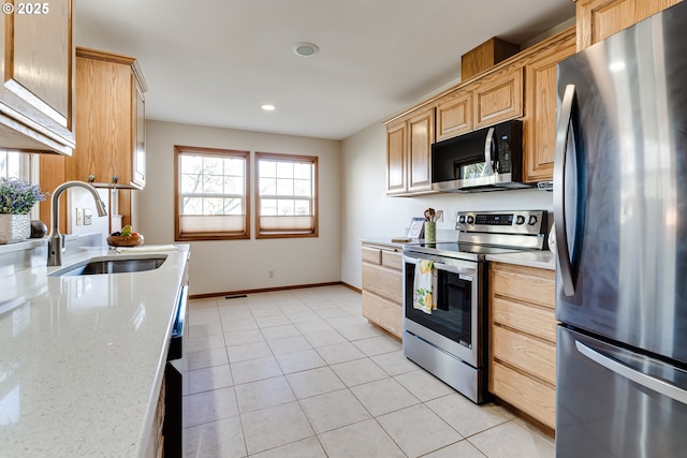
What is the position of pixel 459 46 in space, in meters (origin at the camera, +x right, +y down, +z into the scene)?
(0.87, -1.36, 2.47)

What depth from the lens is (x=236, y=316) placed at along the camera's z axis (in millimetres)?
3799

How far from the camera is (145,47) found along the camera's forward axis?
2.47 metres

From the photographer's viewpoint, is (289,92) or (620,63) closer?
(620,63)

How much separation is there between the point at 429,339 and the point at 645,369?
1.47 meters

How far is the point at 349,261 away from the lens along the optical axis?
5.24m

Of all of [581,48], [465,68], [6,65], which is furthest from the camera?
[465,68]

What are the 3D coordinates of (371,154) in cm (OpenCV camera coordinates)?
(39, -102, 457)

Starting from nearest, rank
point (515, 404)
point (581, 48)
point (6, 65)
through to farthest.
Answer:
point (6, 65) → point (581, 48) → point (515, 404)

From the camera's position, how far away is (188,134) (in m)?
4.52

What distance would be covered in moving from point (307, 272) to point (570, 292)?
4.32 m

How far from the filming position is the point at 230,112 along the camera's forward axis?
3957 millimetres

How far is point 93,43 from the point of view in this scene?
2426 mm

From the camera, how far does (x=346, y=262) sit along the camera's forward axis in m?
5.35

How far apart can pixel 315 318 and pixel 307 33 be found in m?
2.78

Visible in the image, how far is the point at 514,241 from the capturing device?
2396 millimetres

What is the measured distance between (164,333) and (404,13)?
220 centimetres

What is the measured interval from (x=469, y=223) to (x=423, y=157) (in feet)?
2.37

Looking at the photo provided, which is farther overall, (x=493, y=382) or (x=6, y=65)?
(x=493, y=382)

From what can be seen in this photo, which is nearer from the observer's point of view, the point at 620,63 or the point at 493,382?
the point at 620,63

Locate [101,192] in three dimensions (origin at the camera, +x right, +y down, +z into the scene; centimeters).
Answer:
(-212, -32, 290)

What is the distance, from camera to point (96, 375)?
0.54 m

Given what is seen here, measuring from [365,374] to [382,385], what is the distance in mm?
185
